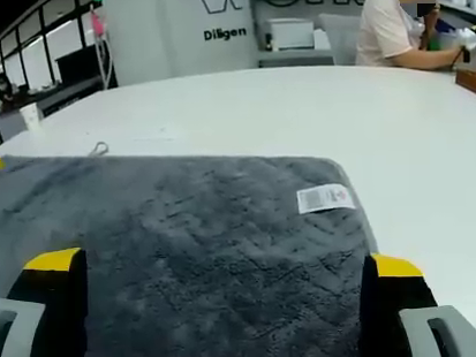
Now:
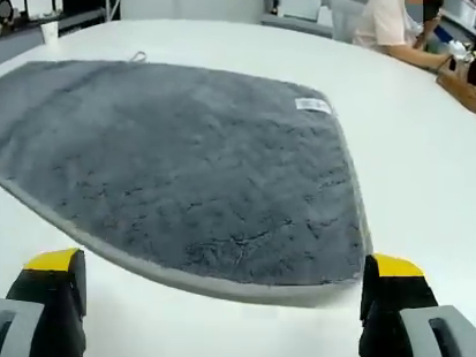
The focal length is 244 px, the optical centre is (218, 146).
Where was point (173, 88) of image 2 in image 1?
[124, 203]
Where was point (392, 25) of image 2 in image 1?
[394, 31]
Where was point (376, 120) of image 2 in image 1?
[419, 190]
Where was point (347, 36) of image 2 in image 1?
[348, 55]
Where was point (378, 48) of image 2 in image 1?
[385, 62]
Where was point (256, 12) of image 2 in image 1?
[251, 51]
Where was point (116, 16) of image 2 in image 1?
[113, 82]
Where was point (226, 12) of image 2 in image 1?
[221, 57]
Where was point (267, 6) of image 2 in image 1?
[261, 43]
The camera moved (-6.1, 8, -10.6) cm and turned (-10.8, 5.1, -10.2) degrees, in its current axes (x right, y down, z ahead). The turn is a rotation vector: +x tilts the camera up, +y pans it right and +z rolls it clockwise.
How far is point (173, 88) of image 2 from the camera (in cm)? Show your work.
In image 1: (124, 203)
Lens distortion: too large to triangulate
Estimated depth ≈ 34.1 cm
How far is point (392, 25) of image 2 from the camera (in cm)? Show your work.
In image 1: (394, 31)
Lens distortion: too large to triangulate
Estimated depth ≈ 79.0 cm
